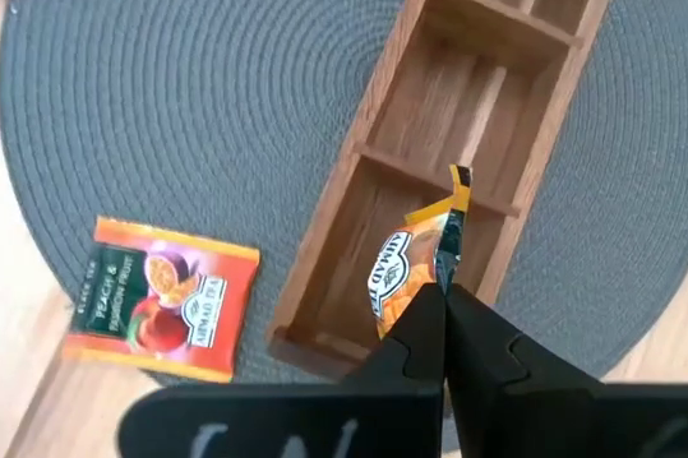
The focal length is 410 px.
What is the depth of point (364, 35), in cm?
21.2
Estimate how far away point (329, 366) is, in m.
0.14
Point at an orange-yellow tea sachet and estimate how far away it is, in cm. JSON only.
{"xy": [156, 323], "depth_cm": 19.2}
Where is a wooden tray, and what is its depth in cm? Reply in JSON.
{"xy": [474, 81], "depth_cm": 20.7}
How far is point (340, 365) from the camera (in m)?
0.14
